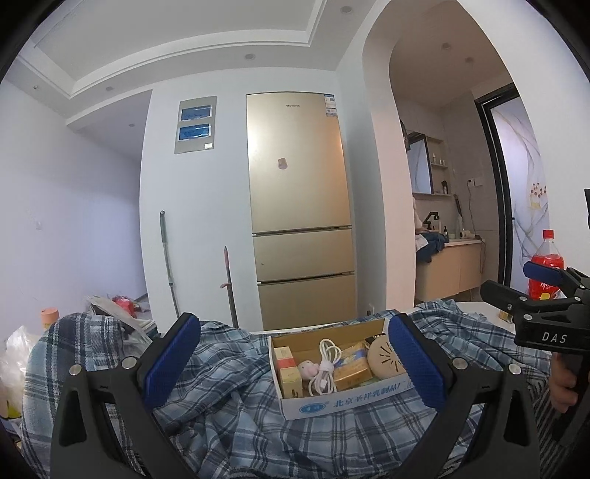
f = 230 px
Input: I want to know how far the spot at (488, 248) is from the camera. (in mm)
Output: approx. 1475 millimetres
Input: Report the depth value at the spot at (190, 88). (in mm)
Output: approx. 1426 millimetres
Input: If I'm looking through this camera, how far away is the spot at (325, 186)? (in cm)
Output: approx. 113.9 centimetres
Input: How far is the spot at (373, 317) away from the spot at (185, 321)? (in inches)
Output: approx. 20.6 inches
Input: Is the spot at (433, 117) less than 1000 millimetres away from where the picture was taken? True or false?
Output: false
